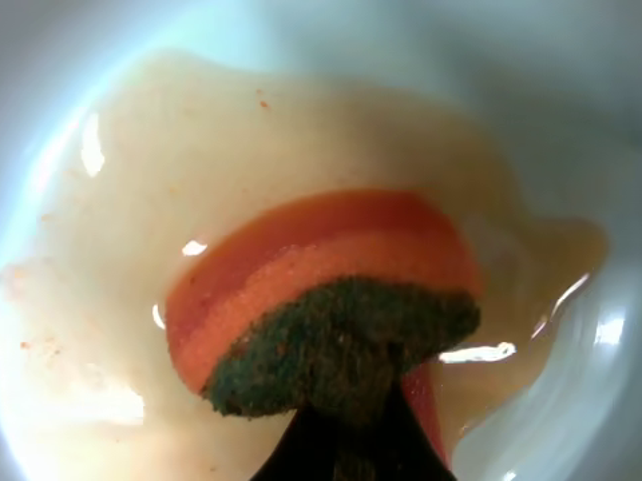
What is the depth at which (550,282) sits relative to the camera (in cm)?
10.3

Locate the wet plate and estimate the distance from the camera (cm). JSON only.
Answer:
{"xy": [76, 92], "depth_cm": 7.4}

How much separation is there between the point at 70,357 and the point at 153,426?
23 millimetres

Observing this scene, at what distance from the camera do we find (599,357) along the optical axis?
0.369ft

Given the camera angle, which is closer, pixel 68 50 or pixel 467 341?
pixel 68 50

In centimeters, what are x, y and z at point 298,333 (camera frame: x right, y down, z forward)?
(-0.4, 1.9, 9.1)

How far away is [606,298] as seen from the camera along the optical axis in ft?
0.357

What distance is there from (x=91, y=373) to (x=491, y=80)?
0.101 meters

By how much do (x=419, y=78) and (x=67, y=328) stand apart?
3.28 inches

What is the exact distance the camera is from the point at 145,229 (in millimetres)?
84

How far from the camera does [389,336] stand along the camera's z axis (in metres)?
0.091

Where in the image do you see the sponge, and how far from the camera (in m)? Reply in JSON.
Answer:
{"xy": [329, 314], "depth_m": 0.090}

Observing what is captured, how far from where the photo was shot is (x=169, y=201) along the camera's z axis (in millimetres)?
82

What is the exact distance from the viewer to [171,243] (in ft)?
0.280

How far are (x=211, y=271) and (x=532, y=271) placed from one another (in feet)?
0.243

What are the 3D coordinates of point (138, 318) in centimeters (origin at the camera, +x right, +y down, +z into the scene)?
(-3.6, 1.6, 9.0)

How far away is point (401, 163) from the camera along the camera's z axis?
0.089m

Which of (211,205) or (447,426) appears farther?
(447,426)
